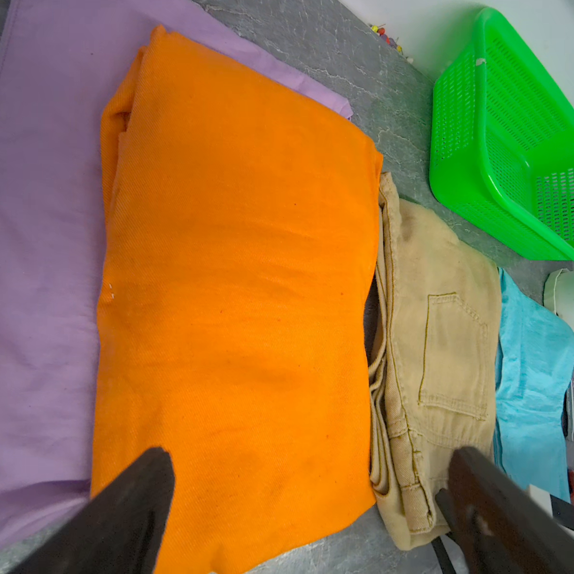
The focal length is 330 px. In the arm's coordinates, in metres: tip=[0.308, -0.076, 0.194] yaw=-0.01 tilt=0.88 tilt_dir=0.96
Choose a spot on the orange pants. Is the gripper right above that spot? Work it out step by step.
Orange pants: at (238, 275)
Where the gripper would land: (182, 407)
Offset right in the image ~ 0.033 m
Offset up in the image ~ 0.081 m
Image right, in the arm's axes = (cos(yaw), sin(yaw)) = (cos(-0.01), sin(-0.01)) = (1.000, -0.010)
Image up, in the arm's axes = (-sin(yaw), cos(yaw)) = (0.010, 1.000)
Move = offset right * image right + offset up * image up = 0.033 * (1.000, -0.010) + 0.081 * (0.010, 1.000) = (0.034, 0.081) m
Target = tip + move = (0.308, -0.076) + (0.034, 0.081) = (0.342, 0.005) m
Length of the move = sqrt(0.034**2 + 0.081**2) = 0.088 m
Lined up (within 0.02 m)? 0.088 >= 0.02, so no
